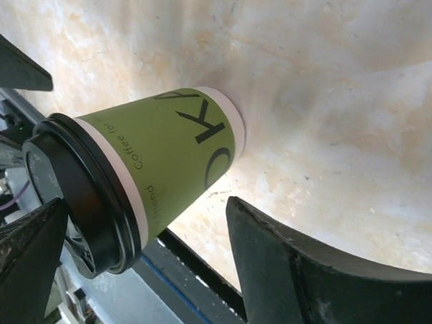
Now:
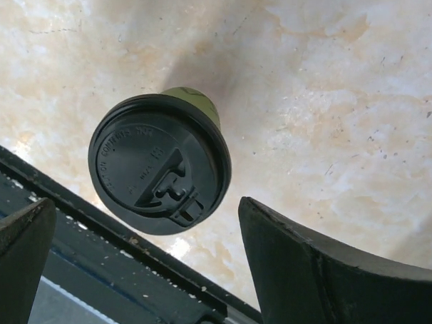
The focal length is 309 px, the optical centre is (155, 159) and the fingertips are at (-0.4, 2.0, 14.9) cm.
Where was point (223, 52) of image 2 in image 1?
[227, 39]
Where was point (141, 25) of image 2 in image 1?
[145, 30]
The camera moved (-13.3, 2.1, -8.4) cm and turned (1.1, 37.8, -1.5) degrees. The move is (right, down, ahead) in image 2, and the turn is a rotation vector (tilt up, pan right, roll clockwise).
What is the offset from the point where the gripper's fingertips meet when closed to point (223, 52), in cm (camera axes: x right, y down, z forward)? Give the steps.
Match in image 1: (227, 39)
Lens distortion: small
Corrected for the turn = (227, 39) rotated by (-1.1, -37.8, 1.5) degrees = (17, 37)
Parallax in x = 17 - 223 = -206 px
Pixels from centre = 17 - 155 = -138 px
Depth = (focal length * move right - pixels from centre * move ahead) / parallax = (309 * (-13.3) - (-138) * (-8.4)) / (-206) = (-4109.7 - 1159.2) / (-206) = -5268.9 / (-206) = 25.6 cm
Right of the camera = (x - centre x) * depth / focal length = (223 - 155) * 25.6 / 309 = 5.6 cm
Down from the camera = (y - centre y) * depth / focal length = (52 - 159) * 25.6 / 309 = -8.9 cm
From the fingertips = (right, down, depth) - fingertips = (5.6, -8.9, 25.6) - (-0.4, 2.0, 14.9) = (6.0, -10.9, 10.7) cm
Would closing now pinch that exact spot? no
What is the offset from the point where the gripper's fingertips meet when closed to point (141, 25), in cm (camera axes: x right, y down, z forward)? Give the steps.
Match in image 1: (145, 30)
Lens distortion: small
Corrected for the turn = (145, 30) rotated by (-1.1, -37.8, 1.5) degrees = (-95, -3)
Parallax in x = -95 - 141 = -236 px
Pixels from centre = -95 - 155 = -250 px
Depth = (focal length * move right - pixels from centre * move ahead) / parallax = (309 * (-13.3) - (-250) * (-8.4)) / (-236) = (-4109.7 - 2100) / (-236) = -6209.7 / (-236) = 26.3 cm
Right of the camera = (x - centre x) * depth / focal length = (141 - 155) * 26.3 / 309 = -1.2 cm
Down from the camera = (y - centre y) * depth / focal length = (25 - 159) * 26.3 / 309 = -11.4 cm
From the fingertips = (right, down, depth) - fingertips = (-1.2, -11.4, 26.3) - (-0.4, 2.0, 14.9) = (-0.8, -13.4, 11.4) cm
Would closing now pinch that exact spot? no
